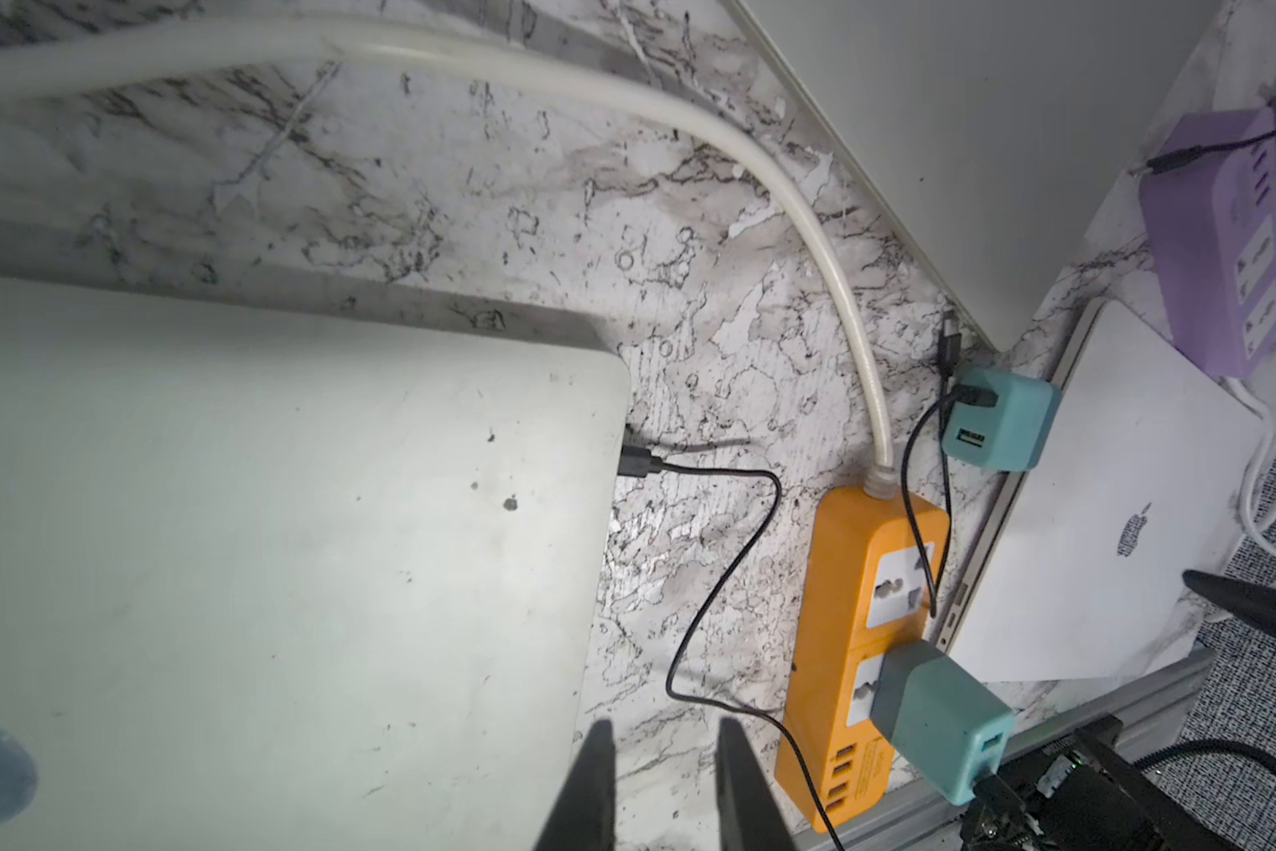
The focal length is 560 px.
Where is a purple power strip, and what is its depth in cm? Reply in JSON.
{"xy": [1217, 240], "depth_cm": 27.6}
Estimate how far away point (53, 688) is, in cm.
12.9
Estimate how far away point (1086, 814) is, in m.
0.406
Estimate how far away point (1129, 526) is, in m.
0.364
